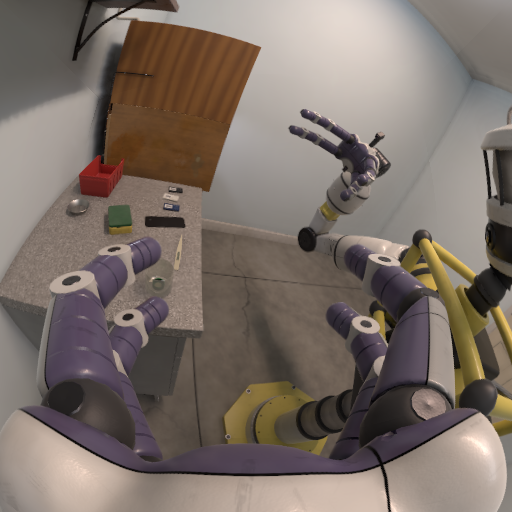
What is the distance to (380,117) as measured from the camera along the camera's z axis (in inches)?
58.47

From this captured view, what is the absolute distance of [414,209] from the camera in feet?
6.565

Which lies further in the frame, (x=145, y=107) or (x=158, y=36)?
(x=145, y=107)

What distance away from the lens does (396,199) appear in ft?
7.000

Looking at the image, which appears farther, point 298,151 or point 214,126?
point 298,151

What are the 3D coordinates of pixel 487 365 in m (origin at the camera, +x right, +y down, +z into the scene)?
(0.433, 0.205, 0.242)

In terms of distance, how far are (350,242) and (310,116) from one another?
1.635ft

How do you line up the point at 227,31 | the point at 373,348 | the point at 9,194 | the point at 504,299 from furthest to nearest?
the point at 504,299 > the point at 227,31 > the point at 9,194 > the point at 373,348

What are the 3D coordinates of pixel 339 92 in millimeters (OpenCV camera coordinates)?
(610, -1195, 1329)

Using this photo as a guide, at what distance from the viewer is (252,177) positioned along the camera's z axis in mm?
1748

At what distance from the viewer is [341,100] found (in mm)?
1375

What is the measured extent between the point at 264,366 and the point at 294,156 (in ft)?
4.923

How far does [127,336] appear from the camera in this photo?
148 millimetres

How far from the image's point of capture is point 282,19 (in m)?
0.918

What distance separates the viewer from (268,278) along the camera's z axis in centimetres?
183.4

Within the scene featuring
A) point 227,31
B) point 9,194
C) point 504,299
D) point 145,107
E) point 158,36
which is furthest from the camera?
point 504,299

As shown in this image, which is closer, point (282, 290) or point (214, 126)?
point (214, 126)

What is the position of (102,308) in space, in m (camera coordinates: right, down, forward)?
(-0.076, 0.026, 0.096)

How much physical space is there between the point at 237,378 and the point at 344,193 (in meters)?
1.092

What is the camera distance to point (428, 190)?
183.5 cm

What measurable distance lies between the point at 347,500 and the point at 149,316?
193 mm

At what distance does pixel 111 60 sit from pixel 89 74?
7.14 inches

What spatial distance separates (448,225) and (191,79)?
2.256m
